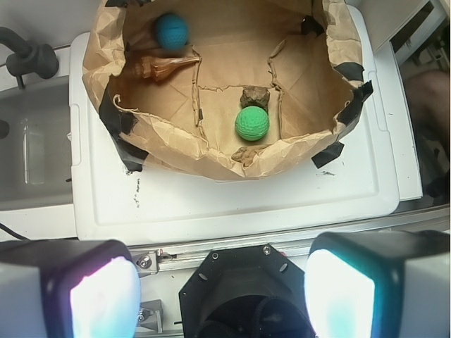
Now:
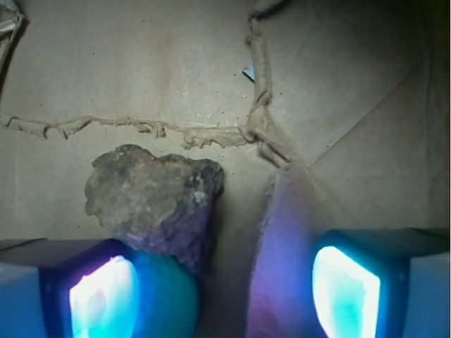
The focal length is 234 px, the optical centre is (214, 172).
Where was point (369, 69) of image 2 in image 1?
[298, 67]
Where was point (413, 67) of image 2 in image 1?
[309, 65]
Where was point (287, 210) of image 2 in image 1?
[284, 101]
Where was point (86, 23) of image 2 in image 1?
[223, 60]
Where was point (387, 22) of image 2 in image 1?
[302, 55]
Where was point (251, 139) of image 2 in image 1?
[273, 85]
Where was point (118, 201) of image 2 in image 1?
[253, 93]
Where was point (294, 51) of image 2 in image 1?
[280, 64]
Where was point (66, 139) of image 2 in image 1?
[222, 91]
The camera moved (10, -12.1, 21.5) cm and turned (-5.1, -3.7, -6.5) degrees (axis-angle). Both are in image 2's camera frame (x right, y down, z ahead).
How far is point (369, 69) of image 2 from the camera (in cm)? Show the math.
Same point in image 1: (298, 67)
Lens distortion: too large to triangulate
Depth ≈ 7.2 cm
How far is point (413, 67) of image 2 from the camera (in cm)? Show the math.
Same point in image 1: (309, 65)
Lens distortion: too large to triangulate
Depth ≈ 6.9 cm
